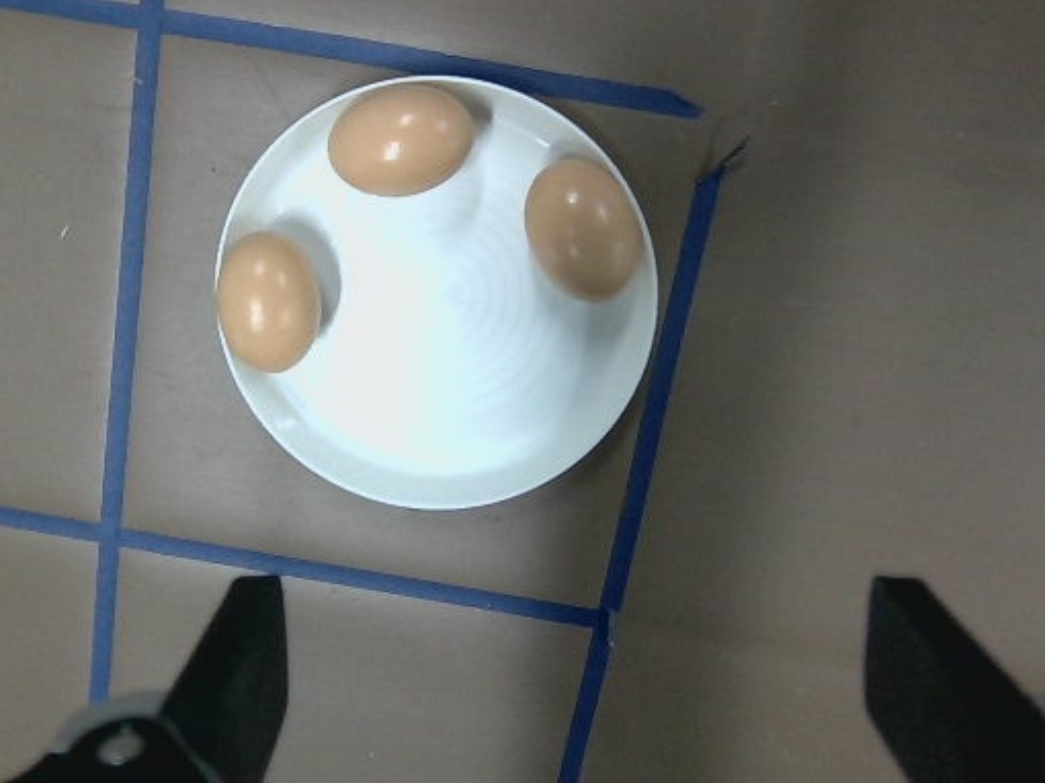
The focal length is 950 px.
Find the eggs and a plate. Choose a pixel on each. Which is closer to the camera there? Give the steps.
Eggs: at (402, 138), depth ≈ 35.8 cm
Plate: at (449, 396), depth ≈ 41.4 cm
Comparison: 35.8 < 41.4
Closer: eggs
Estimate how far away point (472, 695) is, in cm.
45.5
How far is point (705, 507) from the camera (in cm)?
42.4
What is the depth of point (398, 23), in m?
0.381
